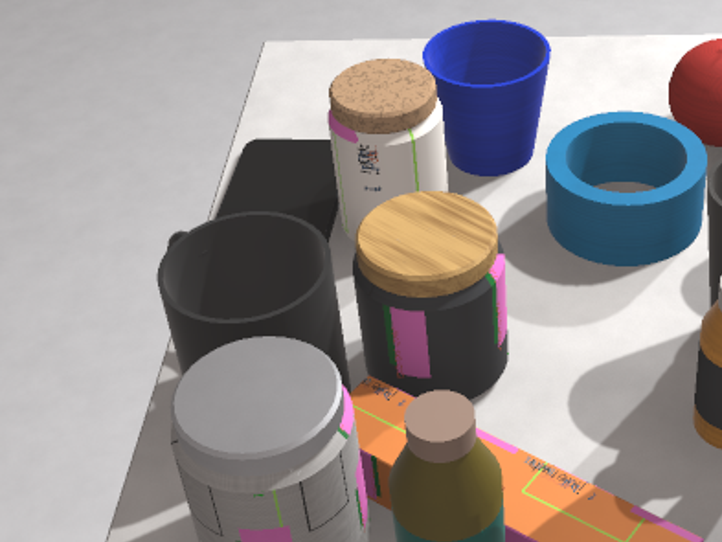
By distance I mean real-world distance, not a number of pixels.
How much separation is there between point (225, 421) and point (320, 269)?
147mm

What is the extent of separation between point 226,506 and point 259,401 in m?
0.049

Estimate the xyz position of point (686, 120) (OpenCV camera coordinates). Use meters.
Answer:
(0.217, -0.101, 0.888)

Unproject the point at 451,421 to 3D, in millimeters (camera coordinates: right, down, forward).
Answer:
(38, 63, 564)

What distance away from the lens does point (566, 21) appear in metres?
2.851

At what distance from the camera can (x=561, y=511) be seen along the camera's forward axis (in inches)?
25.12

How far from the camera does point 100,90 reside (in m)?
2.805

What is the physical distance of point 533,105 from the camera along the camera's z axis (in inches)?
34.62

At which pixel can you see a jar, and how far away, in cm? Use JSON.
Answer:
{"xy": [432, 294], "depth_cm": 69.5}

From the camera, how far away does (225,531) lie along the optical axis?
0.629 meters

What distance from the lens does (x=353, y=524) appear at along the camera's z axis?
0.652 meters

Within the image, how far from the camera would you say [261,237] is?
2.452 feet

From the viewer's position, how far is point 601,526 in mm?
629
